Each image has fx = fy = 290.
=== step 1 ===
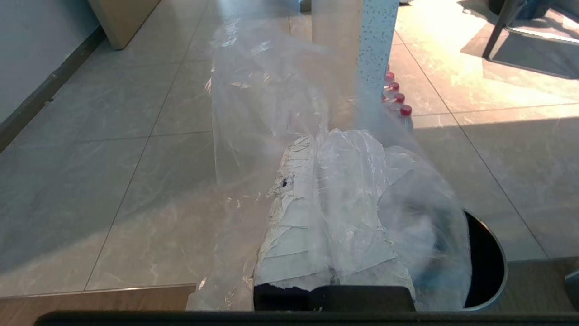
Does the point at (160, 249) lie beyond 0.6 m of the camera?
Yes.

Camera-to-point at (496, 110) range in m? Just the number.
1.16

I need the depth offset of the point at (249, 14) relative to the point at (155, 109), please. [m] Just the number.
0.70

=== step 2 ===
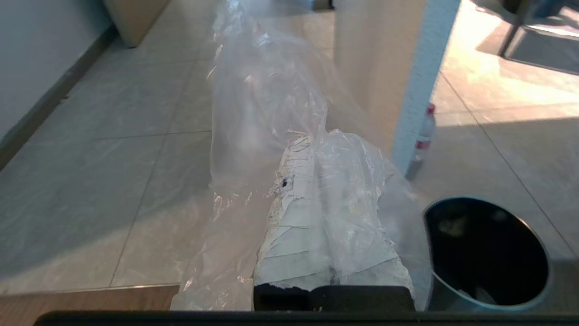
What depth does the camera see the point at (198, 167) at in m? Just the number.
1.05

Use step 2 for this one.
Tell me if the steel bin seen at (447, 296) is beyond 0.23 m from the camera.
Yes.

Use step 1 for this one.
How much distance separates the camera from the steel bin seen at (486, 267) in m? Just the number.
0.49

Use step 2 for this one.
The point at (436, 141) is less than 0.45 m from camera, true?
No.

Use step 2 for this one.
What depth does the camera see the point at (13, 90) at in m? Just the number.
1.18

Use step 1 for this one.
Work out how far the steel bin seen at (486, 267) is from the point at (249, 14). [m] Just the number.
2.04

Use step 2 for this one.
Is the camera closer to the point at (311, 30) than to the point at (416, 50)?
No.

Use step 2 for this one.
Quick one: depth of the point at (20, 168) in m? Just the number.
1.10

